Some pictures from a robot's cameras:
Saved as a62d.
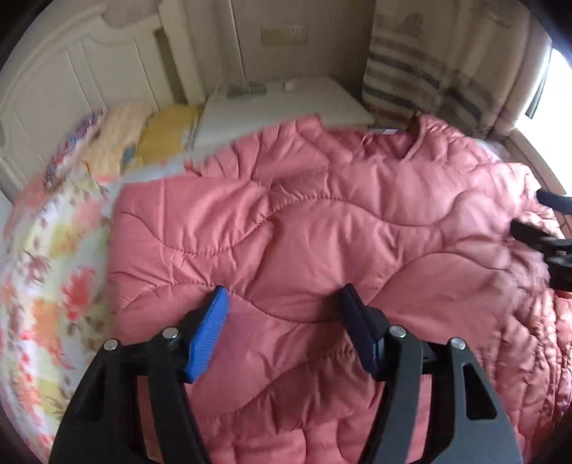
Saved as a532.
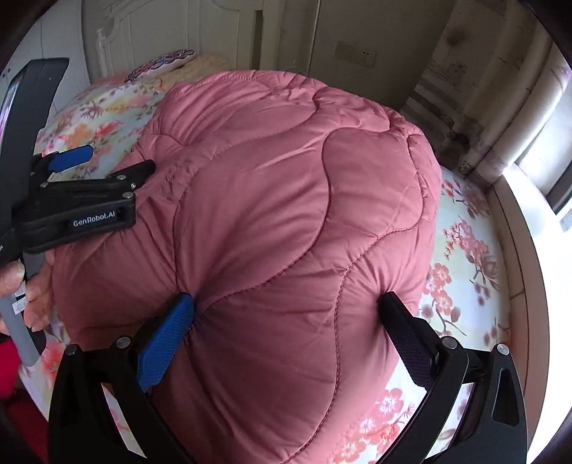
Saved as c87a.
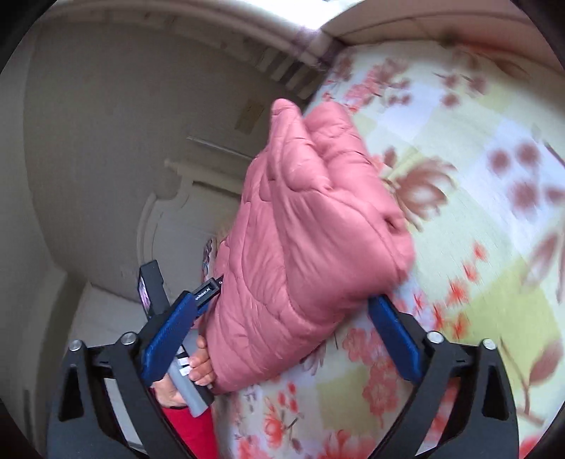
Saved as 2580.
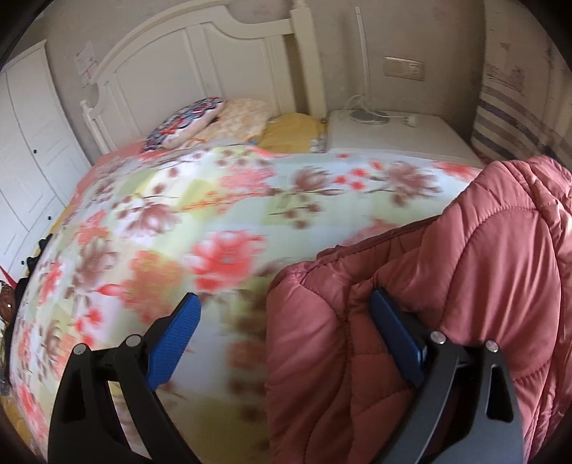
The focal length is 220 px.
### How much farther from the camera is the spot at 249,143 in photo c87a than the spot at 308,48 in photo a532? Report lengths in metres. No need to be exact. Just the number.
0.38

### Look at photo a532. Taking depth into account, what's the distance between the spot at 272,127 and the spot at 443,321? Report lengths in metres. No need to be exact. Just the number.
0.23

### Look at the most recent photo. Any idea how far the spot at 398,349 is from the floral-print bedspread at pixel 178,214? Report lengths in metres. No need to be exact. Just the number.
0.23

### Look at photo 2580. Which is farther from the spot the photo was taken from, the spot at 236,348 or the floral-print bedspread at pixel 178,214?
floral-print bedspread at pixel 178,214

